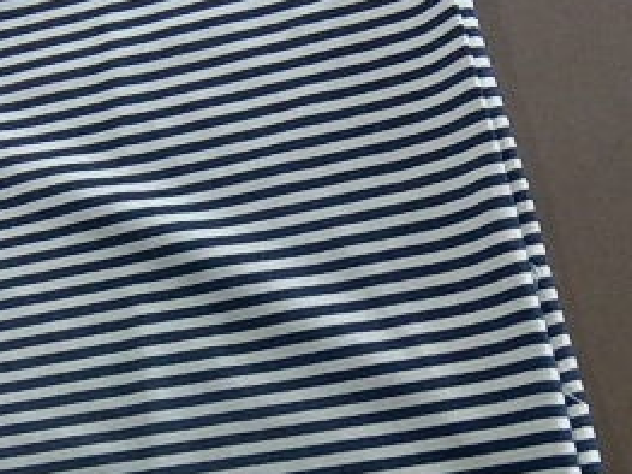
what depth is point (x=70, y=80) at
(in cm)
35.3 cm.
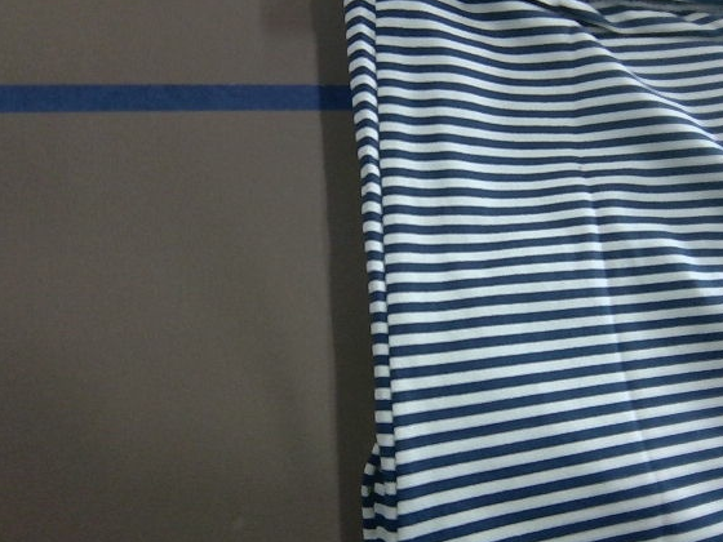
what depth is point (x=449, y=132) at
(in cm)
21.0 cm.
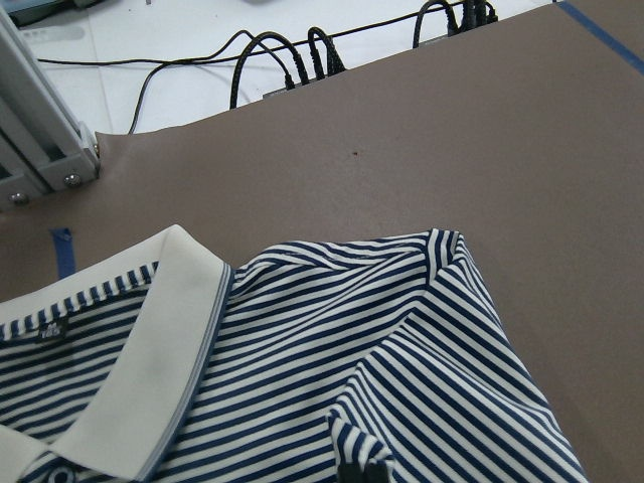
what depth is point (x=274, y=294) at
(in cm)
24.1 cm.
